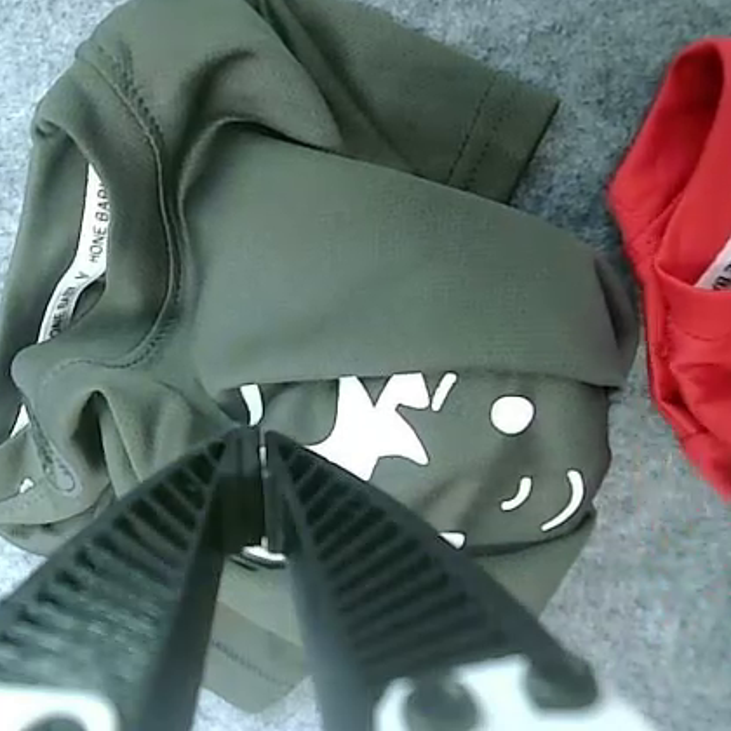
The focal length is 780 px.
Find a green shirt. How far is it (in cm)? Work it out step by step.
Pixel: (328, 228)
Endpoints: (17, 234), (625, 377)
Size in the image = sqrt((625 - 17)**2 + (377 - 234)**2) = 625 px
Physical size ~ 15.8 cm
Depth = focal length * physical size / size in the image = 780 * 15.8 / 625 = 19.7 cm
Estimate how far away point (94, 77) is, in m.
0.184
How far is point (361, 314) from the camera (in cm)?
19.3
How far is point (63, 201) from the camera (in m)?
0.203
